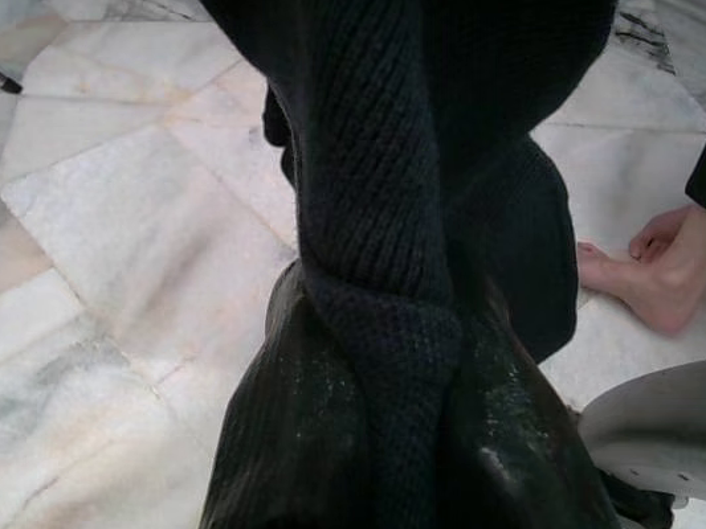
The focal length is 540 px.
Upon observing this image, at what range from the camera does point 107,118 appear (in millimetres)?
1045

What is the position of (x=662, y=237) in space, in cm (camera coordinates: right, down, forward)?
(48.9, -4.3, 85.7)

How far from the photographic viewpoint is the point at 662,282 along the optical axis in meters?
0.828

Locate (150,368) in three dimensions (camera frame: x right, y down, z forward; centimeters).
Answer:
(-31.4, 16.1, 83.0)

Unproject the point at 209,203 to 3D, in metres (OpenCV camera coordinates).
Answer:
(-0.258, -0.112, 0.957)

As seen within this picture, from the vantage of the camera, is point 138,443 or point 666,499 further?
point 138,443

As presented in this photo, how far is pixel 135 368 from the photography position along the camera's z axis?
0.830m

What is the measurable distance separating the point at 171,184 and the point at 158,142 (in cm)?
10.6

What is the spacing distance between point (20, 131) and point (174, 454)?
0.722m

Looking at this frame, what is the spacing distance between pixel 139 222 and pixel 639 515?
2.748ft

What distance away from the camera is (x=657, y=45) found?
1.109 metres

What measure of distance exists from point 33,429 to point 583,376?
83.0 cm

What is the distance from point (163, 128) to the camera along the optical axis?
1031mm

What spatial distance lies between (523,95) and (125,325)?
89.1cm

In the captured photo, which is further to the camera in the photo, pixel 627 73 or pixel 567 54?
pixel 627 73

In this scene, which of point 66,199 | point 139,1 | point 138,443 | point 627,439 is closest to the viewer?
point 627,439

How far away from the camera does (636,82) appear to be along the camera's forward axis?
1.065 meters

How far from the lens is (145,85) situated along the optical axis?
1.082 m

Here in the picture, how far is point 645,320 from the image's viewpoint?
0.865 m

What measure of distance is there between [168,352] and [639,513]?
664 mm

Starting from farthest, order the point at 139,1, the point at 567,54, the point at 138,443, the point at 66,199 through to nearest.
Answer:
1. the point at 139,1
2. the point at 66,199
3. the point at 138,443
4. the point at 567,54

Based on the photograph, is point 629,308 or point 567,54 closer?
point 567,54

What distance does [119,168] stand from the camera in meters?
0.993
